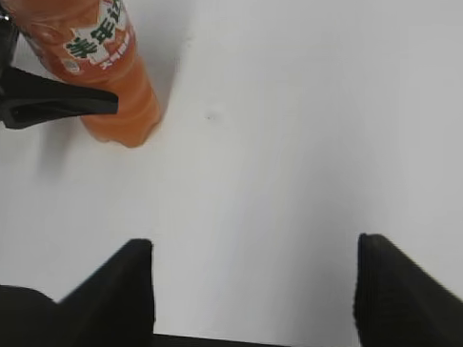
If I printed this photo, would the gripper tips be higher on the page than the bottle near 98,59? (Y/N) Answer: N.
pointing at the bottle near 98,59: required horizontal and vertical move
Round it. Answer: 0.10 meters left, 0.02 meters up.
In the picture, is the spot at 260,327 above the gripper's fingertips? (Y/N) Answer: N.
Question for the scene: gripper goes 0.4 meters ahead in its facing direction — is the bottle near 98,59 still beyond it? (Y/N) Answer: N.
